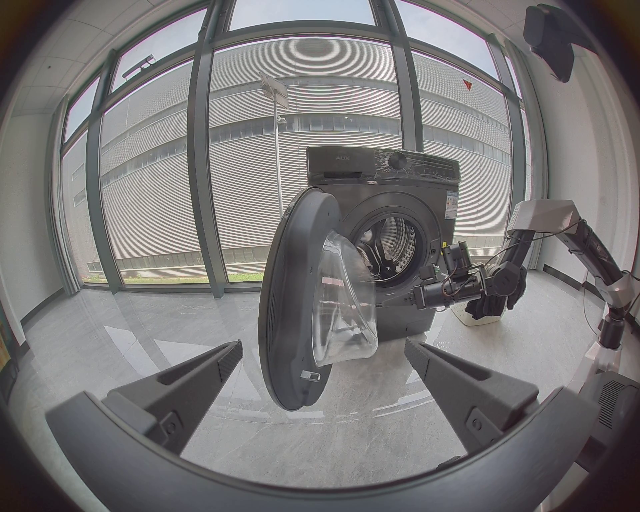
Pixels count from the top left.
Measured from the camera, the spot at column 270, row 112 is 37.2 inches away.
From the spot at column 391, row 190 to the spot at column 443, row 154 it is 41.4 inches.
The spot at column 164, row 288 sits 49.4 inches from the camera.
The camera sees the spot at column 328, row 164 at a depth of 19.2 inches.
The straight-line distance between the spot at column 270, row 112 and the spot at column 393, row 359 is 63.4 inches.
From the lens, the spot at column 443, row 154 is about 41.0 inches away.
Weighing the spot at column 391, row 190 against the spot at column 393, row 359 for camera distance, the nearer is the spot at column 391, row 190.
